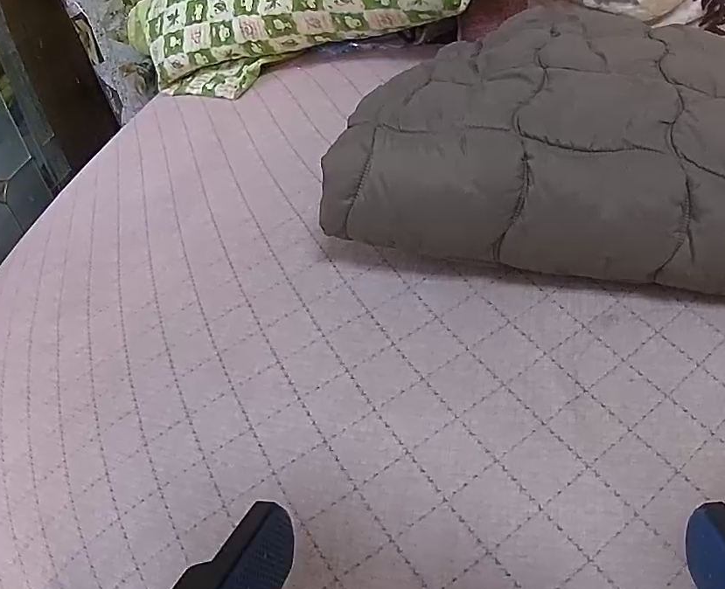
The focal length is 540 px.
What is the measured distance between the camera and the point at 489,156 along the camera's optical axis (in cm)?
30.0

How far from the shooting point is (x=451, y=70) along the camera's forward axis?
15.88 inches

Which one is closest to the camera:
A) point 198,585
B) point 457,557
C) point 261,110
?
point 198,585

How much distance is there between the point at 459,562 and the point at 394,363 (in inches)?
5.09

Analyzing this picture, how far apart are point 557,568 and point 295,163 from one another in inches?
17.48

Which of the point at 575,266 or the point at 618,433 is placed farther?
the point at 575,266

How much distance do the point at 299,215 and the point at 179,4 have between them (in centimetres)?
48.4

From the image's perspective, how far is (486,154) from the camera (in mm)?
301

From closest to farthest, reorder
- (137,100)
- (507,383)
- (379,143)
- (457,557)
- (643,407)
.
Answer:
(457,557)
(643,407)
(507,383)
(379,143)
(137,100)

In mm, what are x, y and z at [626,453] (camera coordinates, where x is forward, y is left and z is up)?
(238, -131, -80)

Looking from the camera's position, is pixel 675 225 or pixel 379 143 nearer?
pixel 675 225

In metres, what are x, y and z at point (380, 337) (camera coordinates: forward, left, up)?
(0.338, -0.011, -0.027)

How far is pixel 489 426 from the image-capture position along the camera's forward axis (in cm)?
27.3

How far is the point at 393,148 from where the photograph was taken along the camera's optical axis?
32.6 centimetres

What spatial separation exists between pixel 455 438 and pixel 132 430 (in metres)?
0.209

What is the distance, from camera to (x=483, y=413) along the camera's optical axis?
11.00 inches

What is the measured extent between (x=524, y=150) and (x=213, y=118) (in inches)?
19.96

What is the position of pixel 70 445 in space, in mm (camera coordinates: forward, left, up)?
(330, 211, -95)

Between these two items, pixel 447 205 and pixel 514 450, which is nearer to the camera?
pixel 514 450

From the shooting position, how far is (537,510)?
23.0cm

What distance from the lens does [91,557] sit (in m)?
0.266

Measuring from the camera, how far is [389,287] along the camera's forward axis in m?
0.371

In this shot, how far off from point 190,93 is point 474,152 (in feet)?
1.983
